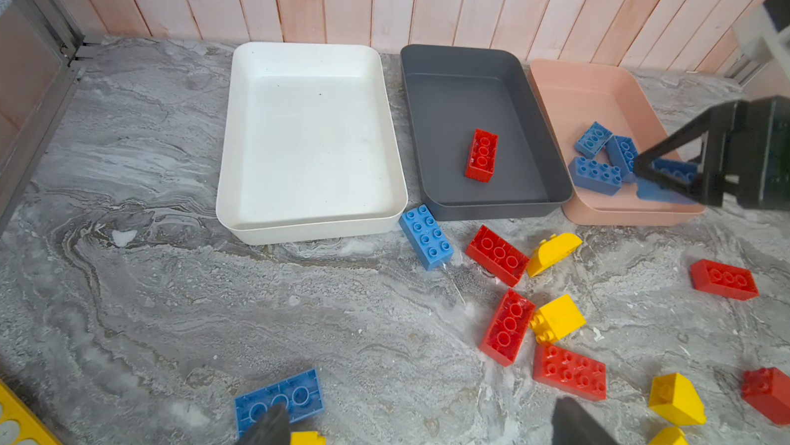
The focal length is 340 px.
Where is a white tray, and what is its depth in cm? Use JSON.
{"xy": [309, 173], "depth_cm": 39.9}
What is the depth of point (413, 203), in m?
0.406
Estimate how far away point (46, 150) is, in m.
0.364
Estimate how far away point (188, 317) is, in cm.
30.6
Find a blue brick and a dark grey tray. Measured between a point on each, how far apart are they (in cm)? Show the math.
Blue brick: pixel (419, 225), depth ≈ 36.8 cm
Dark grey tray: pixel (466, 86), depth ≈ 52.5 cm
Gap in the image plane ≈ 21.7 cm
Depth gap = 52.5 - 36.8 = 15.7 cm
Straight-line distance = √(gap in the image plane² + depth gap²) = √(21.7² + 15.7²) = 26.8 cm
